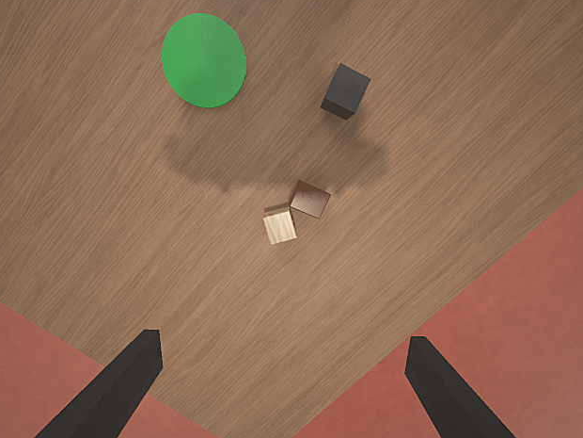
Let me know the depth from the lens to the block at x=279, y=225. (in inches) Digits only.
10.0

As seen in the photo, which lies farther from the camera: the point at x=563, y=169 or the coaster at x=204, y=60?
point at x=563, y=169

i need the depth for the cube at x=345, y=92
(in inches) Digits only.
8.8

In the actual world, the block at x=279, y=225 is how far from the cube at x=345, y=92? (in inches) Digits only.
6.0

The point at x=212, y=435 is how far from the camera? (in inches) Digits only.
51.5

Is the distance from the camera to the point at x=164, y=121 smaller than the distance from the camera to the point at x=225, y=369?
Yep.

